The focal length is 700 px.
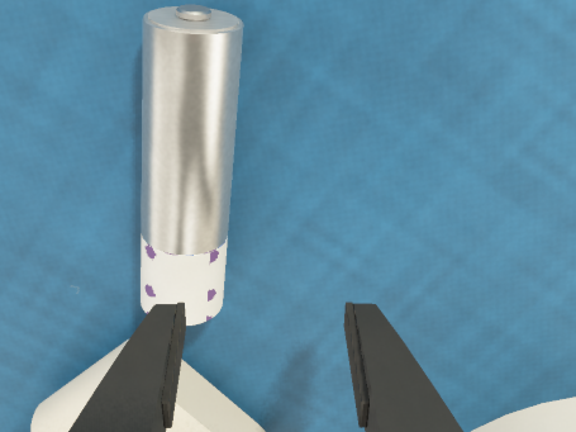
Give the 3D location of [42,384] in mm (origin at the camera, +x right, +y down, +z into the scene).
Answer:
(-50, 34, 141)

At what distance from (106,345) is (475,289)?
0.07 metres

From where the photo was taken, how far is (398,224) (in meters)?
0.12

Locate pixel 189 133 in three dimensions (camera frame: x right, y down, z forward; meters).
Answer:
(-0.014, -0.012, 0.099)

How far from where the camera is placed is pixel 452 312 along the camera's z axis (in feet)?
0.44

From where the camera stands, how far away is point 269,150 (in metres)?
0.12

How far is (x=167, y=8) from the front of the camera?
10.1 cm

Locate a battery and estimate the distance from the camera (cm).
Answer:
(187,155), 10.1 cm

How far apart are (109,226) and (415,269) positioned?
0.06 metres

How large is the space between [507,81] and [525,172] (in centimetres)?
1.7

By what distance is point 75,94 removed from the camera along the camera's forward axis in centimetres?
11.1

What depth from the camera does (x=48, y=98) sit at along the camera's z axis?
11.1 centimetres

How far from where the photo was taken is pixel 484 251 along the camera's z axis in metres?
0.13

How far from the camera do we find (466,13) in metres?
0.11
